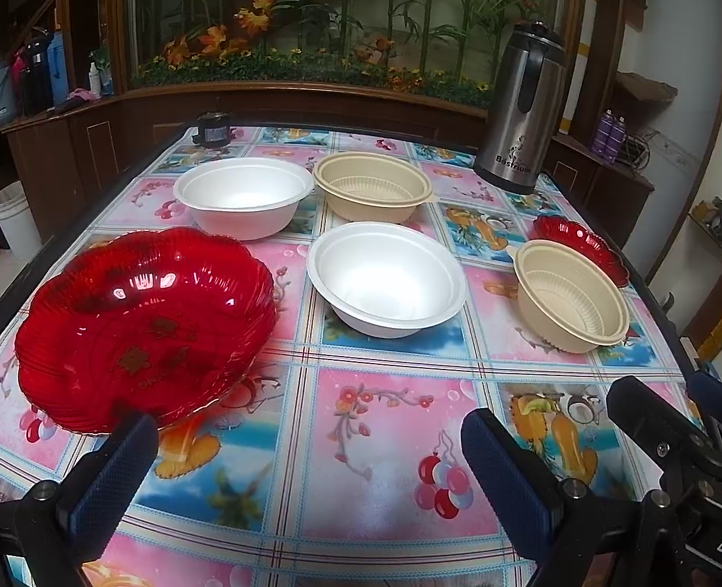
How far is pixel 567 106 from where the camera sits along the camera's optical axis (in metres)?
1.329

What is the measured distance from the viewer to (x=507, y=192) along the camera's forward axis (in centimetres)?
59.2

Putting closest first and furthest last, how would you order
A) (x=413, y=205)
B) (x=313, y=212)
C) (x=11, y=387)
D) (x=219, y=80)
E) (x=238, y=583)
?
(x=238, y=583) → (x=11, y=387) → (x=413, y=205) → (x=313, y=212) → (x=219, y=80)

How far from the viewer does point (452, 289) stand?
0.967ft

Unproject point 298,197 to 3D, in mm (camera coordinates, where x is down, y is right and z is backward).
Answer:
(-93, -59, -337)

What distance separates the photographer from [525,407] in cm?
26.1

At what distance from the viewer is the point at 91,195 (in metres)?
1.210

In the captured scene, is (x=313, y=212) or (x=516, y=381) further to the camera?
(x=313, y=212)

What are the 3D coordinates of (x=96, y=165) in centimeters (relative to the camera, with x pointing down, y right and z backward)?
(-56.9, -109.8, -115.6)

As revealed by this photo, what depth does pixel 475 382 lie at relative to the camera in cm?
27.5

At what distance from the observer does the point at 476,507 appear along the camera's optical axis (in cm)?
19.3

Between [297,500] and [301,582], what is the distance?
51 mm

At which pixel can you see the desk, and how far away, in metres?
[374, 450], 0.219 metres

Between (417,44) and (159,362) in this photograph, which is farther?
(417,44)

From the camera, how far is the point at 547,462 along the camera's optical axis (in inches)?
8.81

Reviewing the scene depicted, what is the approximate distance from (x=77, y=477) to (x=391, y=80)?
1.453 m

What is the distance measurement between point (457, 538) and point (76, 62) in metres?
1.799

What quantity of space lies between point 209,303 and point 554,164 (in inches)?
60.86
